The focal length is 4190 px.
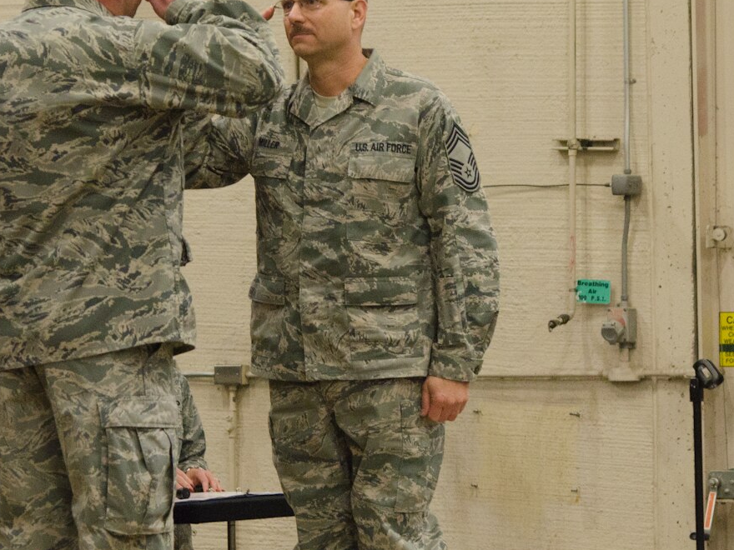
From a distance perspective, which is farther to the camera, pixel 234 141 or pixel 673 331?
pixel 673 331

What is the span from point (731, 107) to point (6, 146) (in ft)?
19.2

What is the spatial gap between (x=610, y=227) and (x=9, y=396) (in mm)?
5839

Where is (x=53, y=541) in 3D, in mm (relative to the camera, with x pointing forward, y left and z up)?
(6655, 496, -422)

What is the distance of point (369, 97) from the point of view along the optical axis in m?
7.56

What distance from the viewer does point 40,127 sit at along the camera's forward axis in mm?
6645

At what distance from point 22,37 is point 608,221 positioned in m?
5.86

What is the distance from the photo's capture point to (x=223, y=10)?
6908 millimetres

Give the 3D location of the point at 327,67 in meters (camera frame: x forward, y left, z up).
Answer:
(7.59, 0.07, 0.38)

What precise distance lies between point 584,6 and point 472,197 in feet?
16.1

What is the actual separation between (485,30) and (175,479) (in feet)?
19.8

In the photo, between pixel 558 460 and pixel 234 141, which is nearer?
pixel 234 141

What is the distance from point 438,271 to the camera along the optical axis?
24.9 feet

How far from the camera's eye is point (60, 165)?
6.65 m

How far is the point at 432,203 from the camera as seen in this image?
24.7 ft

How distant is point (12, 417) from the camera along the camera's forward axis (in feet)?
22.0

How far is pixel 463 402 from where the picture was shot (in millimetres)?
7512

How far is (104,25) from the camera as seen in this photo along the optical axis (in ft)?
21.9

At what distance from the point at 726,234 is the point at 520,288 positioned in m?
0.69

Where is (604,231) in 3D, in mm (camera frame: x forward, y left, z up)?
(12390, -703, 130)
